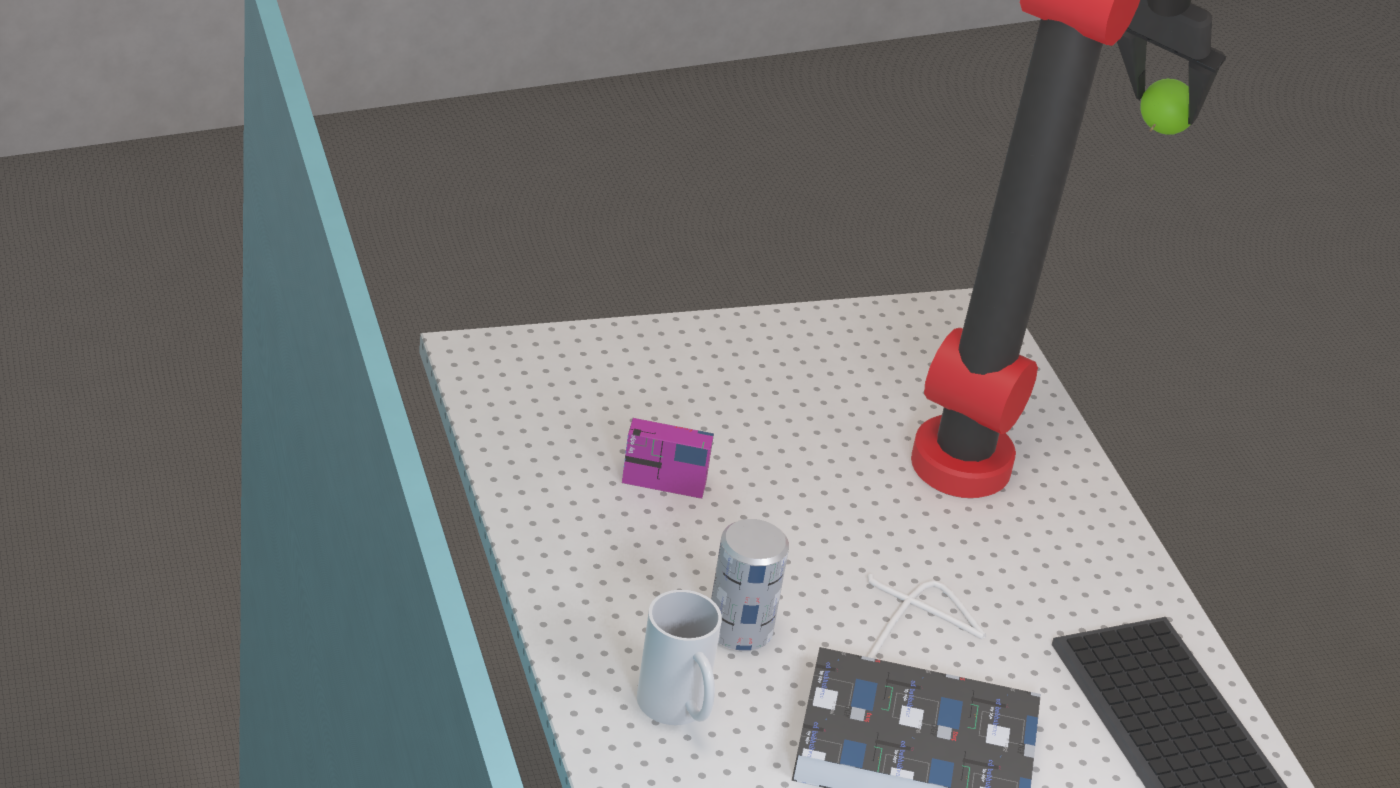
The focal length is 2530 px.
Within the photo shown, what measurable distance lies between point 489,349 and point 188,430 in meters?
1.38

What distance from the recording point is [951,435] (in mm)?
2687

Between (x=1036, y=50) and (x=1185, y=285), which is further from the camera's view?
(x=1185, y=285)

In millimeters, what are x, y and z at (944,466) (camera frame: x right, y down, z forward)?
(260, 77, 2686)

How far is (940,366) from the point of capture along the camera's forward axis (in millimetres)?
2644

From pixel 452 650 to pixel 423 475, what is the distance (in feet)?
0.62

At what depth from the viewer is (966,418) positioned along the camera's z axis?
266.4cm

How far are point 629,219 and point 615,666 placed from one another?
230.7 centimetres

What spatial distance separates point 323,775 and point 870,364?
80.6cm

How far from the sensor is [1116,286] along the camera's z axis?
4.69 metres

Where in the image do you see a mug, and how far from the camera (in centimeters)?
(679, 658), 233.5 centimeters

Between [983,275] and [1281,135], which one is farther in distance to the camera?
[1281,135]

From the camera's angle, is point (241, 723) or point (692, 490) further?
point (241, 723)

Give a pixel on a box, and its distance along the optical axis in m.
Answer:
(667, 458), 2.626 m

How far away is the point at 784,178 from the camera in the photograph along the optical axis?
15.889 ft

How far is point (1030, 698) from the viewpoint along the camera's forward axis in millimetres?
2423

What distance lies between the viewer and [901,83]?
16.972ft

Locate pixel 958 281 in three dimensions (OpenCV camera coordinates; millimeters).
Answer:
(474, -206, 4640)

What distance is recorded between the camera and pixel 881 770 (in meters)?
2.33
